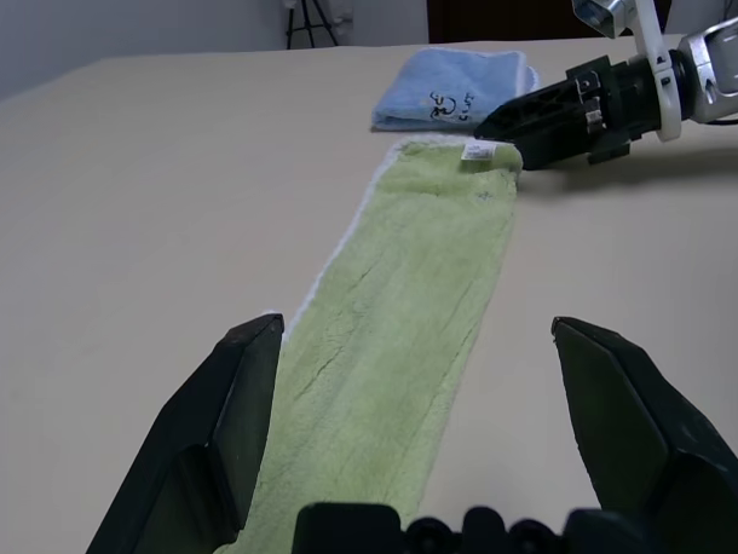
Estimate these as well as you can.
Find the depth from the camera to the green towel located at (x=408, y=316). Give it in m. Roughly 0.277 m
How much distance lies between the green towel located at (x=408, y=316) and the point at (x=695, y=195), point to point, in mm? Roughly 244 mm
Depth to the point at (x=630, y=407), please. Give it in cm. Roughly 8.6 cm
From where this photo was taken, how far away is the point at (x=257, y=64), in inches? Roughly 33.5 in
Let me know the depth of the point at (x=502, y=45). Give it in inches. Roughly 28.1 in
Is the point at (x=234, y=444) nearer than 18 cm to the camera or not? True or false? True
